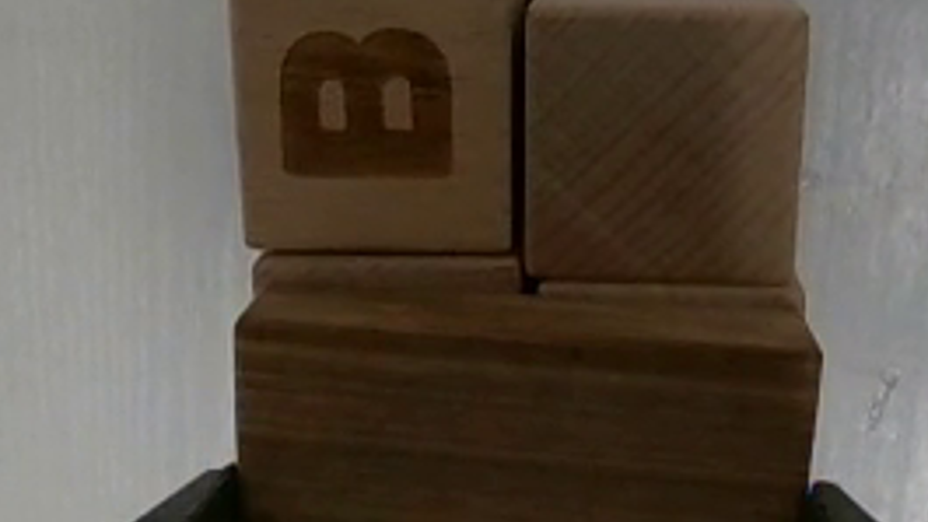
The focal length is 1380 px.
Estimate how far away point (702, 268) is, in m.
0.151
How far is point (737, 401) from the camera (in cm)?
14.1
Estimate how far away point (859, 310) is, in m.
0.214
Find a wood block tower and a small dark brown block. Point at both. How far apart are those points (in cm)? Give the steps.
Wood block tower: pixel (530, 366), depth ≈ 14.1 cm
Small dark brown block: pixel (499, 446), depth ≈ 14.4 cm
Offset across the image ≈ 0.9 cm
Depth offset = 14.4 - 14.1 = 0.3 cm
Distance = √(offset across the image² + depth offset²) = √(0.9² + 0.3²) = 0.9 cm
